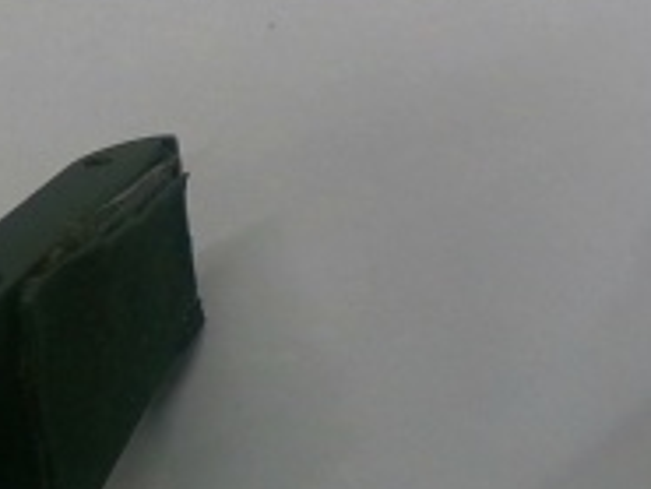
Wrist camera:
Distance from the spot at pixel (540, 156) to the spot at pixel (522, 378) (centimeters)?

Estimated: 3.1 cm.

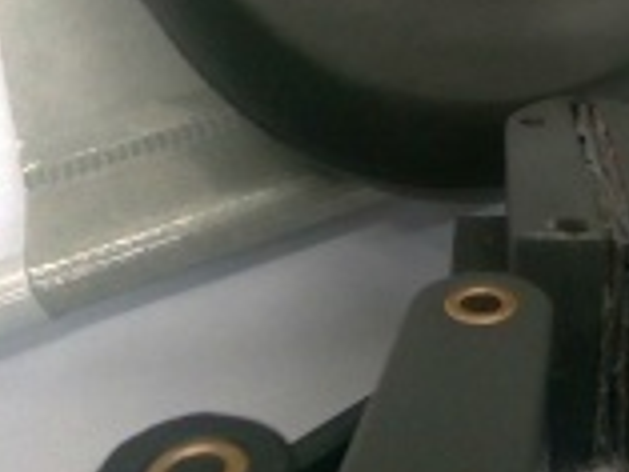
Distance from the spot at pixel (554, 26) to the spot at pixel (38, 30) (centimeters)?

Estimated: 10.4 cm.

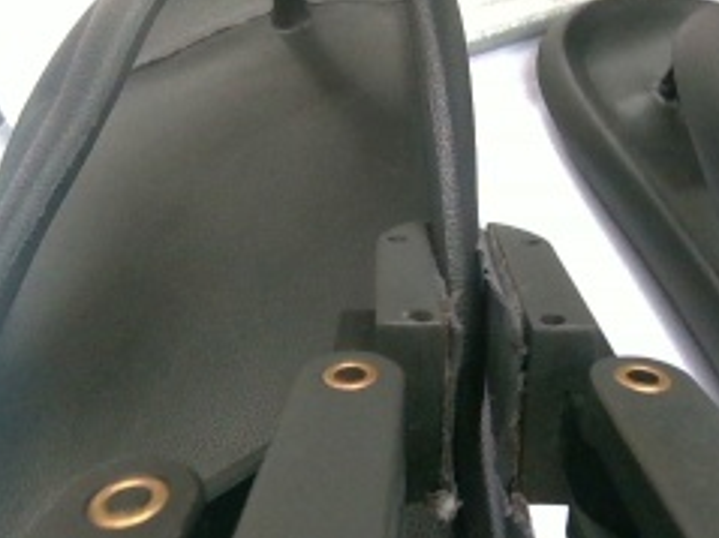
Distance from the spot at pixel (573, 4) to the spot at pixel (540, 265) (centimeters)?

Estimated: 22.1 cm.

